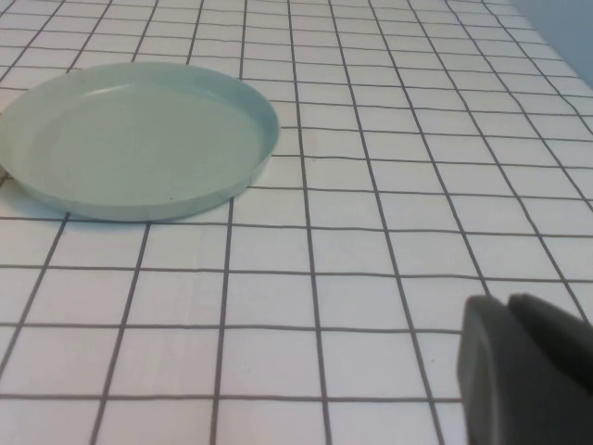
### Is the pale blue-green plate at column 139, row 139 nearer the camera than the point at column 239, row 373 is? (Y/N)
N.

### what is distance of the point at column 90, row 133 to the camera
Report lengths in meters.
Maybe 0.424 m.

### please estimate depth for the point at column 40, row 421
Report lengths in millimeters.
It's about 247 mm away.

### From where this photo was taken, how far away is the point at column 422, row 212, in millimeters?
Around 383 mm.

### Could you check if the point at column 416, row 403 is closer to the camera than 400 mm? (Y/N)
Y.

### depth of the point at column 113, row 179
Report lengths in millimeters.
About 385 mm.

